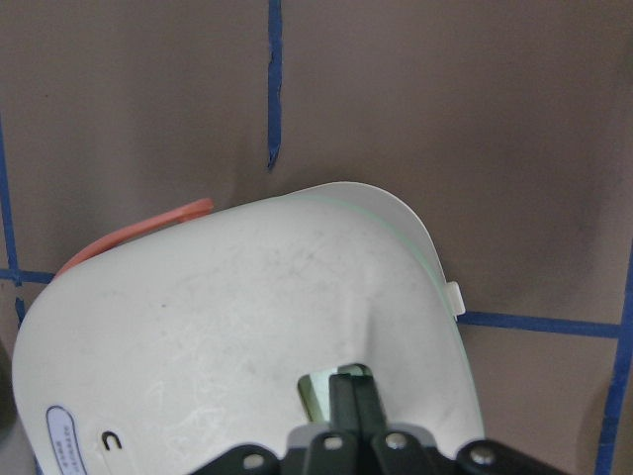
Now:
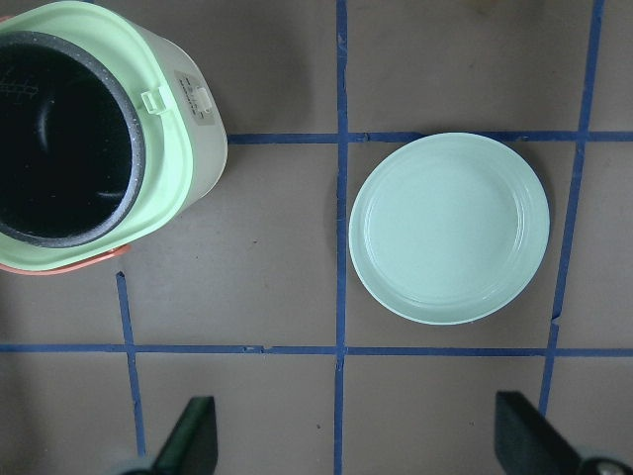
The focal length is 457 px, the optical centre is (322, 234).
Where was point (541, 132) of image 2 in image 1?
out of view
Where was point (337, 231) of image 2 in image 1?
[599, 461]
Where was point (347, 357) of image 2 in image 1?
out of view
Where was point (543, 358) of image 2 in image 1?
out of view
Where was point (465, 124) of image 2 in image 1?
out of view
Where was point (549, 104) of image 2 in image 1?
out of view
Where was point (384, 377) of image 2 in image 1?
out of view
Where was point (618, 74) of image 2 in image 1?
out of view
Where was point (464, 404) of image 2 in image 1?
out of view
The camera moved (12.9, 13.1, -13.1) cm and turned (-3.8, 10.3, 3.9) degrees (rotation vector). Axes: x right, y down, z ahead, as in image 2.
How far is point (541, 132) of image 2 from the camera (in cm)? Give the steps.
Same point in image 1: out of view, so can't triangulate
Depth ≈ 45.9 cm
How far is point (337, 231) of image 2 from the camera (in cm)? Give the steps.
Same point in image 1: (599, 461)
Lens distortion: small
Corrected for the turn = (599, 461) rotated by (3.8, -10.3, -3.9) degrees = (503, 393)
Parallax in x = 503 − 337 = 166 px
Pixels from centre = 503 − 322 = 181 px
Depth = (focal length × move right − pixels from centre × move ahead) / parallax = (457 × 12.9 − 181 × (-13.1)) / 166 = (5895.3 − (-2371.1)) / 166 = 8266.4 / 166 = 49.8 cm
